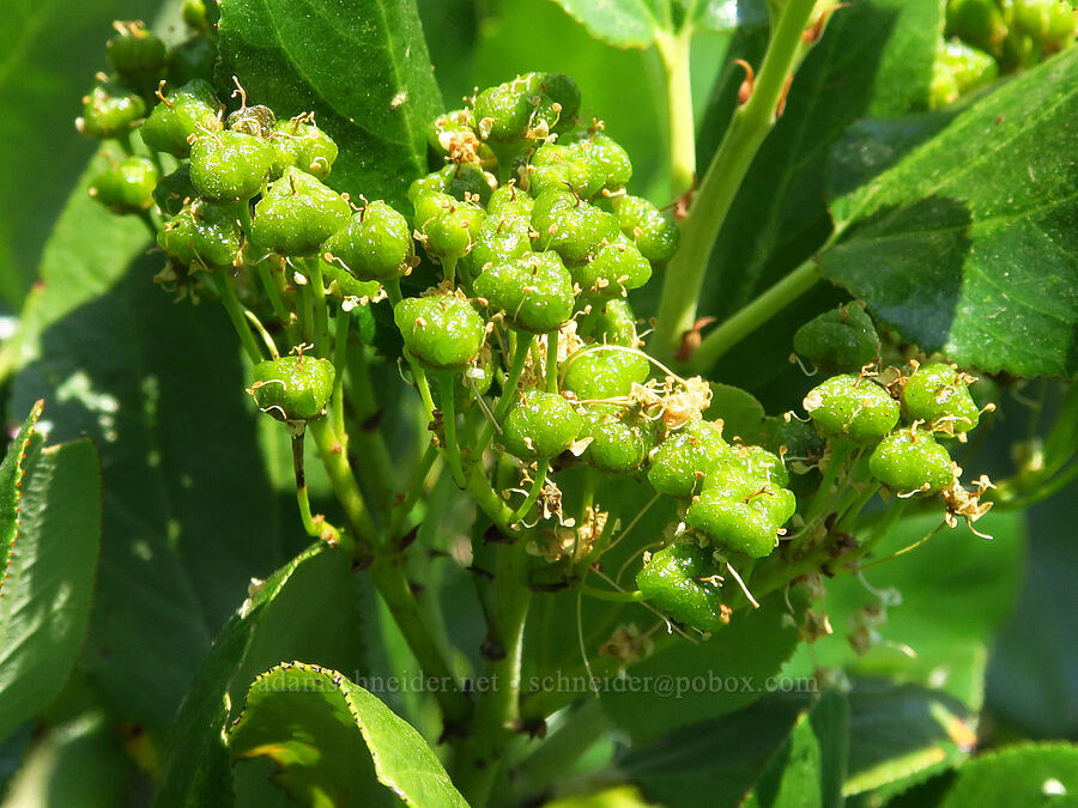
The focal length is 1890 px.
1. Compare the depth of the green seed capsule at pixel 743,514 and the green stem at pixel 678,108; which is closer to the camera?
The green seed capsule.
2. Can you tell how far the glossy green leaf at pixel 157,473 is from the camera?
~11.7 cm.
